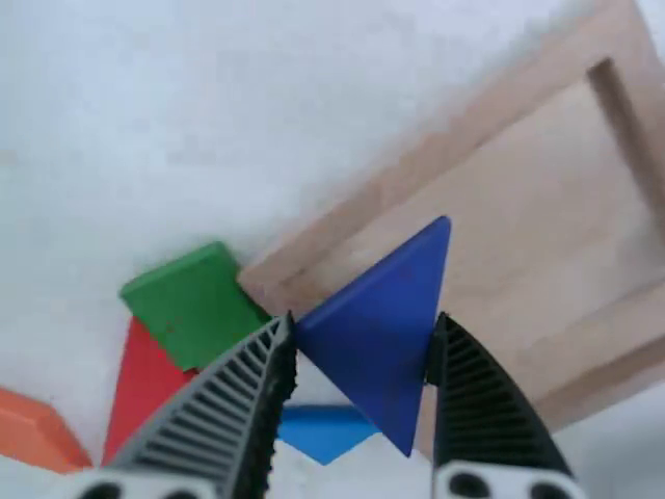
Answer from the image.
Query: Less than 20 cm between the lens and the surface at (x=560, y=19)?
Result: Yes
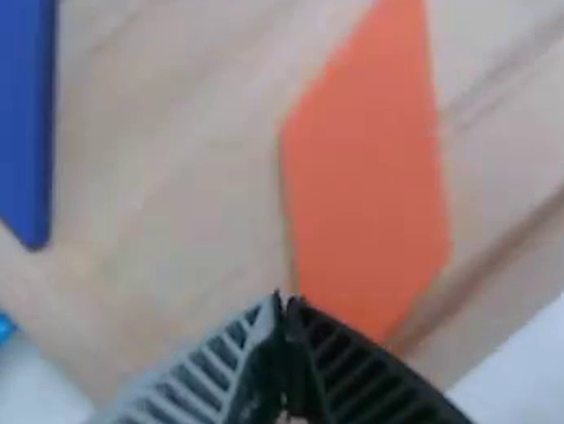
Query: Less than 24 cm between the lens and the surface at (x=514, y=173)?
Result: Yes
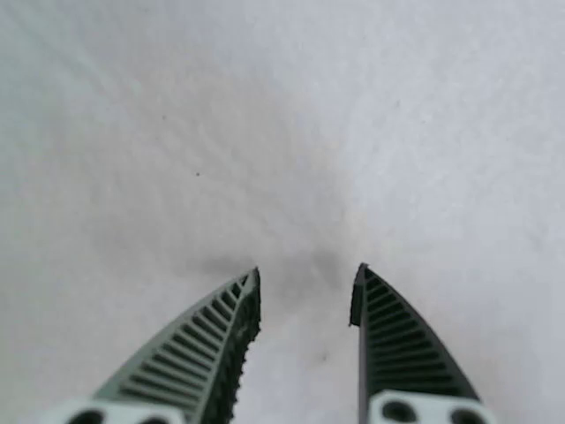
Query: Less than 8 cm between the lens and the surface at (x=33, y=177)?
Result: No
